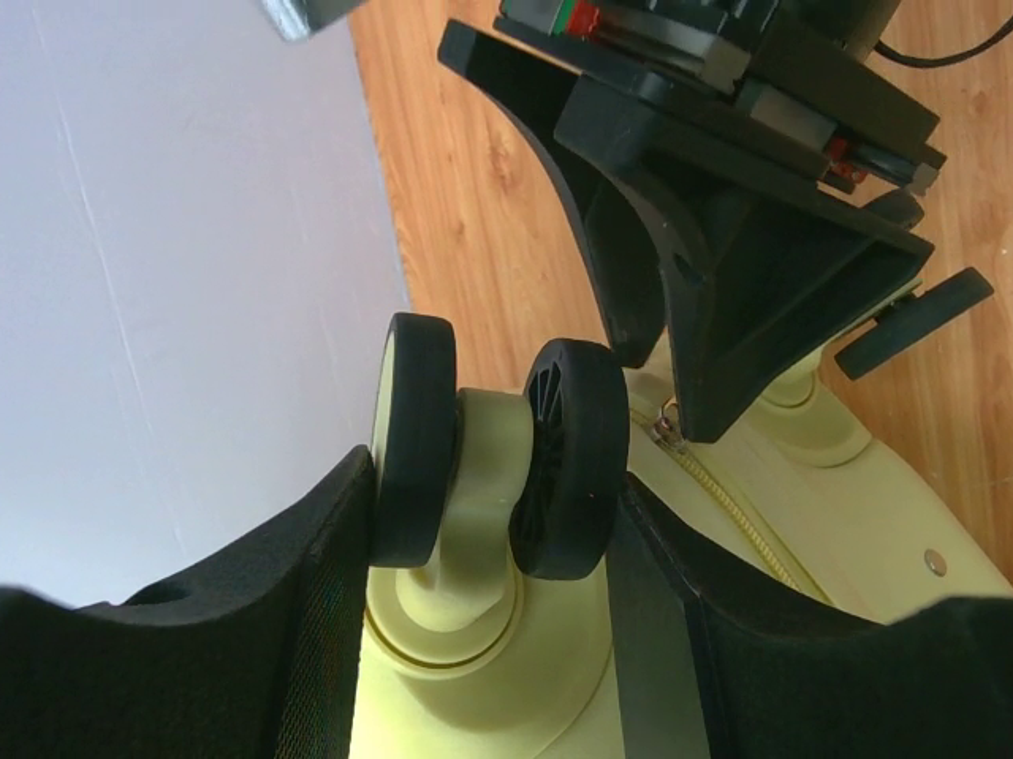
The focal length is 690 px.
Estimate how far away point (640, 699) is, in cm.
10.7
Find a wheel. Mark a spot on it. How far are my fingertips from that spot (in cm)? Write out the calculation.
Where the fingertips would meet: at (507, 471), depth: about 14.9 cm
Wheel: at (561, 522), depth: about 13.3 cm
Forward = object depth - fingertip depth = 13.3 - 14.9 = -1.6 cm
Right of the fingertips: about 1.1 cm
Down from the fingertips: about 0.8 cm
Straight-line distance = sqrt(forward^2 + right^2 + down^2) = sqrt((-1.6)^2 + 1.1^2 + 0.8^2) = 2.1 cm
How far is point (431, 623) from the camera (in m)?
0.161
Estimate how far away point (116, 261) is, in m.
0.460
